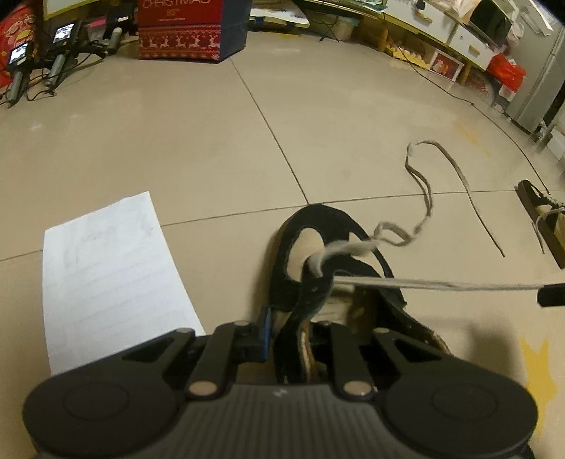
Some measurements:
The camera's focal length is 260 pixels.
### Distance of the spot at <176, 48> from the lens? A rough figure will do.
That's 442 mm.

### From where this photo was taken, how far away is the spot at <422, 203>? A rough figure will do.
Close to 302 mm.

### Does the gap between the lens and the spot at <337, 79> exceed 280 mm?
Yes.

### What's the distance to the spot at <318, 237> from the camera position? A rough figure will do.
Depth: 227 mm.

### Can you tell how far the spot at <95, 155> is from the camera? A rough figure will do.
Around 252 mm.

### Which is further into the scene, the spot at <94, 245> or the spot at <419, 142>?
The spot at <419, 142>, it's more distant.

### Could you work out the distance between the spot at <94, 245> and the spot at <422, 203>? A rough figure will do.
That's roughly 365 mm.

